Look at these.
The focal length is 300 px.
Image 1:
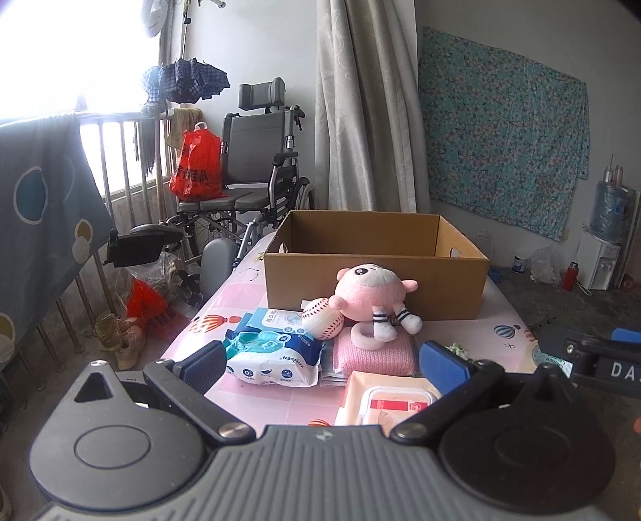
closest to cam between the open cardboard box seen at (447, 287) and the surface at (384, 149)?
the open cardboard box seen at (447, 287)
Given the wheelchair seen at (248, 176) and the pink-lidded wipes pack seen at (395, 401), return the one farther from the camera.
the wheelchair
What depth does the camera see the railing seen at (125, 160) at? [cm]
~133.3 centimeters
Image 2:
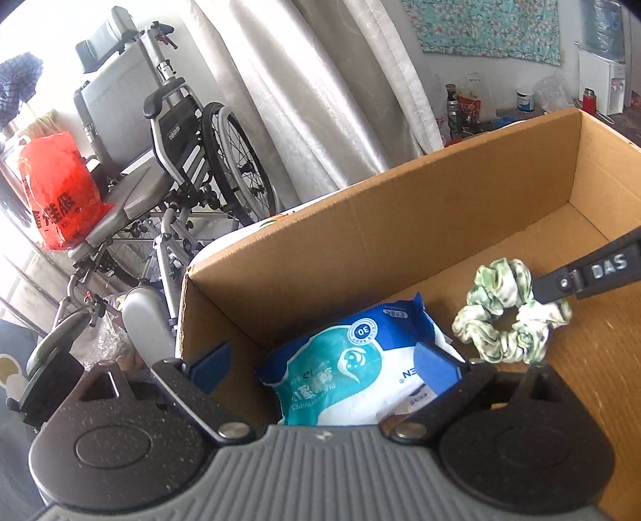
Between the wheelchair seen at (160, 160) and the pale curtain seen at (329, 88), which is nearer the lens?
the pale curtain
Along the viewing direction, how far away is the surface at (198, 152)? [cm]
~83.5 centimeters
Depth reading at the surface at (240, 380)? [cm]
~20.3 centimeters
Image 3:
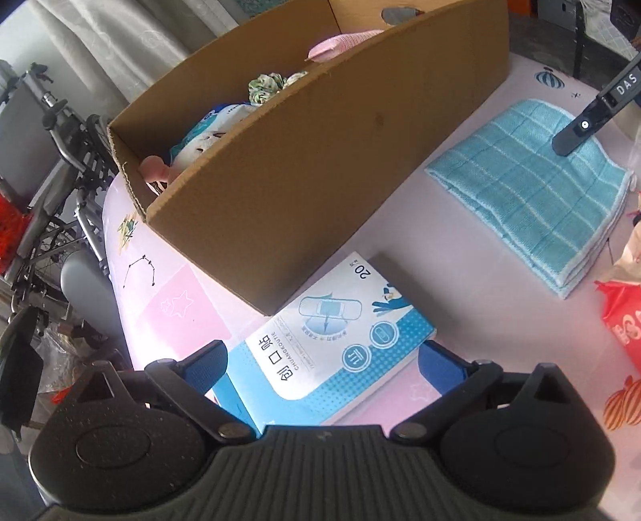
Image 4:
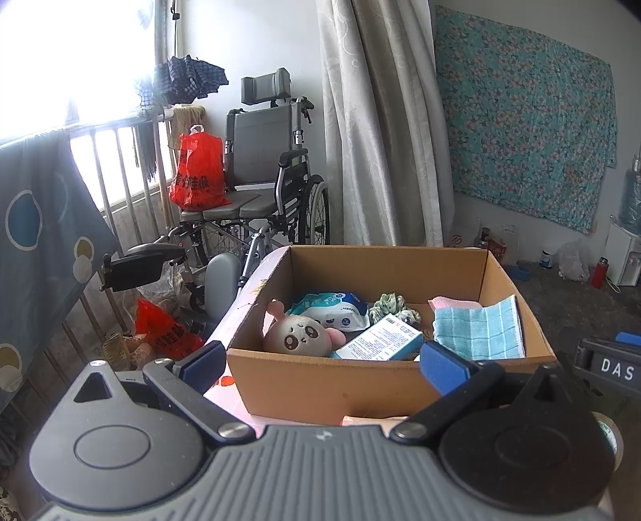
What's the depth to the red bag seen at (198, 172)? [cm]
~114.6 centimeters
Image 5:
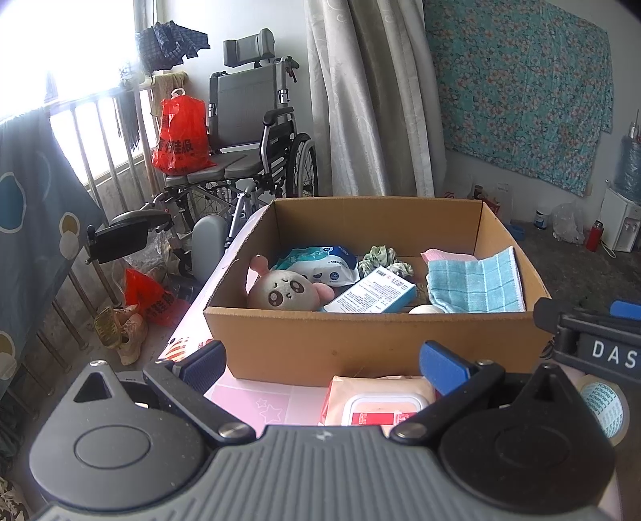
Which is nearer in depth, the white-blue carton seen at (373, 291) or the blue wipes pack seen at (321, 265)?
the white-blue carton
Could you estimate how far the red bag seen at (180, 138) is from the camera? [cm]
~104.3 centimeters
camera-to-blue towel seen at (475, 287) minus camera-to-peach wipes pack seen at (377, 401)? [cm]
~11.5 centimeters
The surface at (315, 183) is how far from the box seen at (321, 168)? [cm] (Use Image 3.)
~1.0 centimeters
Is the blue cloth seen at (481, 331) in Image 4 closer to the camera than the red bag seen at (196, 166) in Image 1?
yes
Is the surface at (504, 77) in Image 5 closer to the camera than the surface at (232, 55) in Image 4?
yes
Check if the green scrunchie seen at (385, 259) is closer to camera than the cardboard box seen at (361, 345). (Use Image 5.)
no
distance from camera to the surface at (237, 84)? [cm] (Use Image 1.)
~173.0 centimeters
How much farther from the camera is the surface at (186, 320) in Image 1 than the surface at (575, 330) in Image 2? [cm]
104.6 centimeters
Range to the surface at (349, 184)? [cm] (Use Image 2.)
~69.6 centimeters
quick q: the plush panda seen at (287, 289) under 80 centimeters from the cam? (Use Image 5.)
yes
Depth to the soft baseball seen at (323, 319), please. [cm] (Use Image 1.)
~41.3 centimeters
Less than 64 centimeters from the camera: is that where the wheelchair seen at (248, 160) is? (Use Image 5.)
no
